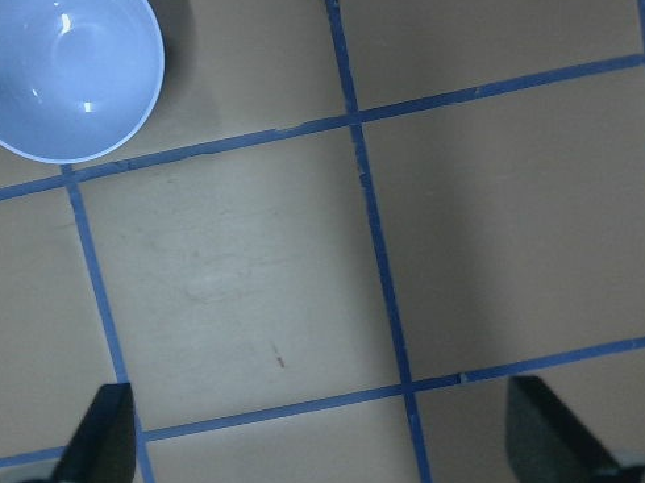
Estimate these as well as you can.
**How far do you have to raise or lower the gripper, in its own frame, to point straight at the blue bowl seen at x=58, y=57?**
Up: 11.3 centimetres.

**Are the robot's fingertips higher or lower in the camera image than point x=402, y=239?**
Lower.

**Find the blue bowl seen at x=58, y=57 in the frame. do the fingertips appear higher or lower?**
Lower.

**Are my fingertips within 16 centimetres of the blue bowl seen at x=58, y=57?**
No.

